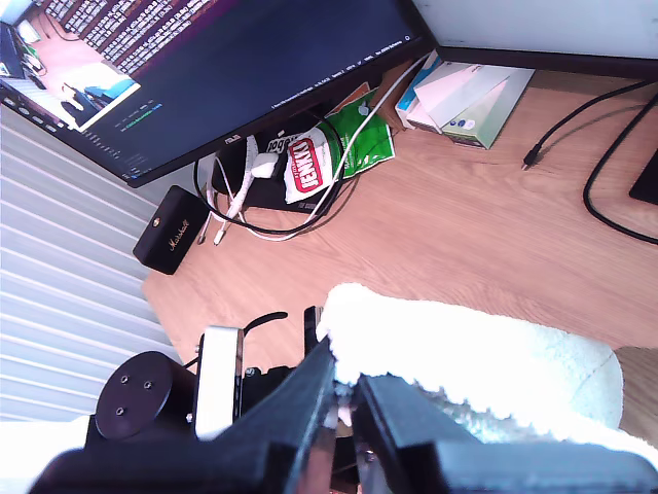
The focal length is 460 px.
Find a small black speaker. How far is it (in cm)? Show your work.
Pixel: (177, 221)
Edge pixels: (150, 267), (193, 195)
Span in the image = √((193 - 150)² + (267 - 195)²) = 84 px
Physical span ≈ 15.8 cm
Distance from the camera = focal length × physical span / span in the image = 460 × 15.8 / 84 = 86.5 cm
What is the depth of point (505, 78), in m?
0.491
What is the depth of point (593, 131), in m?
0.436
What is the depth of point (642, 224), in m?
0.372
